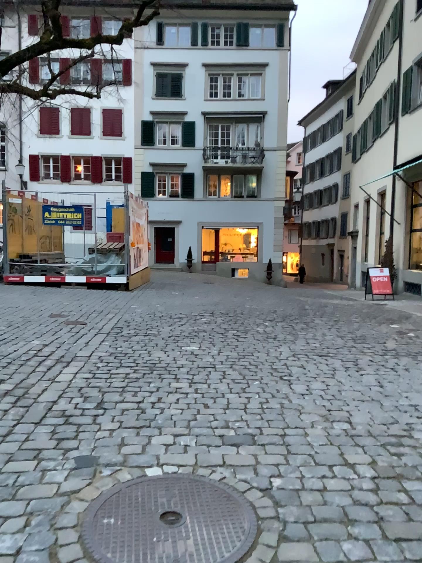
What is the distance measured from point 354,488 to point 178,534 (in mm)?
950

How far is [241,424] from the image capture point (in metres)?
3.14

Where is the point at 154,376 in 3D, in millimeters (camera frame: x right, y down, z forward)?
(-512, 916, 4238)

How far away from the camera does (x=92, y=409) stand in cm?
336

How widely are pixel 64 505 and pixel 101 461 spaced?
0.43 metres

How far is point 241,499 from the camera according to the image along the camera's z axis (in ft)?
7.23

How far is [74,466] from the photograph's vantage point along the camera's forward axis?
98.5 inches

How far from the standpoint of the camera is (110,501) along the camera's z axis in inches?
85.4

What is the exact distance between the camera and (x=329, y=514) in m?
2.11

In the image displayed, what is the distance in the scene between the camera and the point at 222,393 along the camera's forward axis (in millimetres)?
3807

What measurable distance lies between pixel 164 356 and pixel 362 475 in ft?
9.14

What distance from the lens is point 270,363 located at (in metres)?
4.82

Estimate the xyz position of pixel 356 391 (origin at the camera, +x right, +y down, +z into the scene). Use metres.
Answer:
(1.23, 0.98, 3.94)

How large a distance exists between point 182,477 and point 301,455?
0.74 meters

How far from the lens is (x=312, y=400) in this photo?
369cm

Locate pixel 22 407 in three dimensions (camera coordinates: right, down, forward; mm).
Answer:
(-1362, 952, 3373)
